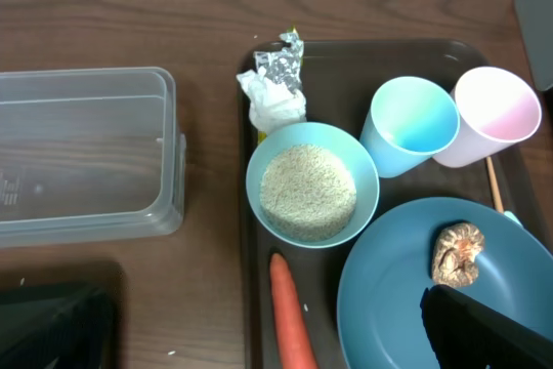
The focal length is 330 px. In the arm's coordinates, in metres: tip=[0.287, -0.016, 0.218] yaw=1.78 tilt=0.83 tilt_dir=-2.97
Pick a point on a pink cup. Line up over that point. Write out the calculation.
Pink cup: pixel (497, 101)
Spot straight below the gripper: (255, 311)
Offset right in the picture ≈ 0.226 m
Offset up in the picture ≈ 0.187 m
Picture right, in the arm's axes = (cos(yaw), sin(yaw)) = (cos(1.78), sin(1.78)) = (-0.208, 0.978)
Picture up, in the arm's axes = (-sin(yaw), cos(yaw)) = (-0.978, -0.208)
Move = offset right × picture right + offset up × picture up = 0.226 × (-0.208, 0.978) + 0.187 × (-0.978, -0.208) = (-0.230, 0.182) m
Target = tip + move = (0.287, -0.016) + (-0.230, 0.182) = (0.057, 0.166) m
Length of the move = √((-0.230)² + 0.182²) = 0.293 m
Lined up to begin with (within 0.02 m)? 0.293 ≥ 0.02, so no
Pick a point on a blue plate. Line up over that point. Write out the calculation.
Blue plate: pixel (522, 286)
Spot straight below the gripper: (255, 311)
Offset right in the picture ≈ 0.241 m
Offset up in the picture ≈ 0.021 m
Picture right, in the arm's axes = (cos(yaw), sin(yaw)) = (cos(1.78), sin(1.78)) = (-0.208, 0.978)
Picture up, in the arm's axes = (-sin(yaw), cos(yaw)) = (-0.978, -0.208)
Move = offset right × picture right + offset up × picture up = 0.241 × (-0.208, 0.978) + 0.021 × (-0.978, -0.208) = (-0.071, 0.231) m
Target = tip + move = (0.287, -0.016) + (-0.071, 0.231) = (0.216, 0.215) m
Length of the move = √((-0.071)² + 0.231²) = 0.242 m
Lined up to begin with (within 0.02 m)? 0.242 ≥ 0.02, so no
